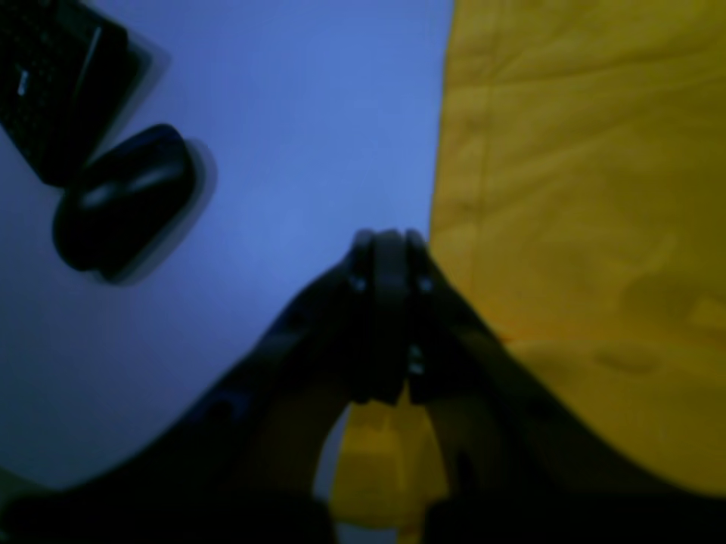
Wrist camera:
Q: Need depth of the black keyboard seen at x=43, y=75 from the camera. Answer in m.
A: Approximately 0.331 meters
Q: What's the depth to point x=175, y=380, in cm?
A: Approximately 23.4 centimeters
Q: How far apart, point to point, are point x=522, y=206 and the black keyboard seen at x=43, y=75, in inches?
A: Approximately 14.9 inches
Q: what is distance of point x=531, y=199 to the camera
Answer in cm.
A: Approximately 15.1 centimeters
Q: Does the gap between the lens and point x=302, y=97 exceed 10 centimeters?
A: Yes
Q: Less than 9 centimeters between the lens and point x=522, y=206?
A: No
